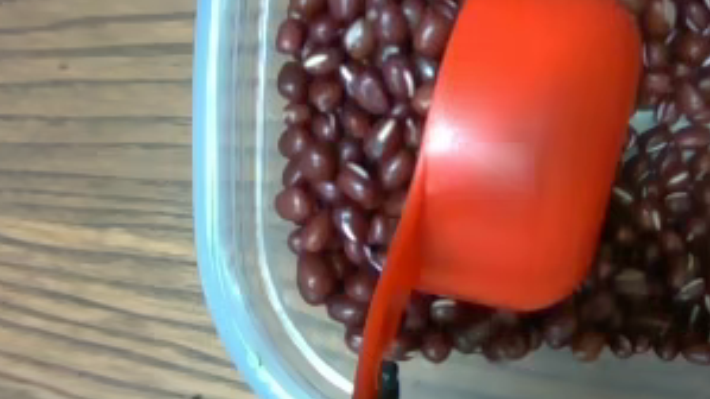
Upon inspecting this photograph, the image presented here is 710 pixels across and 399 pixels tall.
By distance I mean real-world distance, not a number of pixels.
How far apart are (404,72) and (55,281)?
138 mm

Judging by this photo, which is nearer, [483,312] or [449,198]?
[449,198]

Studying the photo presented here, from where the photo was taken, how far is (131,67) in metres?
0.21

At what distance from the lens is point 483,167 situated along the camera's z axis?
12.9 cm

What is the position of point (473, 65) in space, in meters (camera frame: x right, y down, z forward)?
(0.020, -0.023, 0.130)

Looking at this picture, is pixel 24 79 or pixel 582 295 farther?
pixel 24 79

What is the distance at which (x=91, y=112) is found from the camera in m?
0.22

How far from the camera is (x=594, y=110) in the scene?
13.0cm

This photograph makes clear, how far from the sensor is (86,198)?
22.5 centimetres

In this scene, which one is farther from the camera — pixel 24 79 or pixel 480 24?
pixel 24 79

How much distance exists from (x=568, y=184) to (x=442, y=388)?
88mm

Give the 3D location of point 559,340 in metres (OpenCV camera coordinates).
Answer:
(0.041, 0.029, 0.155)

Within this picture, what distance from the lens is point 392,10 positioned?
0.15 meters

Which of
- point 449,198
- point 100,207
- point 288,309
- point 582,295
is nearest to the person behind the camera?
point 449,198

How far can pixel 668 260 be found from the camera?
14.7 centimetres

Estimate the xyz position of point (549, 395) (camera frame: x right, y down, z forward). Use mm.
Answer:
(49, 49, 192)

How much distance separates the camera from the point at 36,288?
0.765ft

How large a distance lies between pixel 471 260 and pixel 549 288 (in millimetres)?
15

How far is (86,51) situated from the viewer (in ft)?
0.72

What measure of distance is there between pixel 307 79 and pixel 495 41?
0.04 metres

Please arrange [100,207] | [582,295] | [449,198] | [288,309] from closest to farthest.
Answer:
[449,198], [582,295], [288,309], [100,207]

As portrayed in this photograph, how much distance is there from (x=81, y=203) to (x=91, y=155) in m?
0.01

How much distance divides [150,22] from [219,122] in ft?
0.14
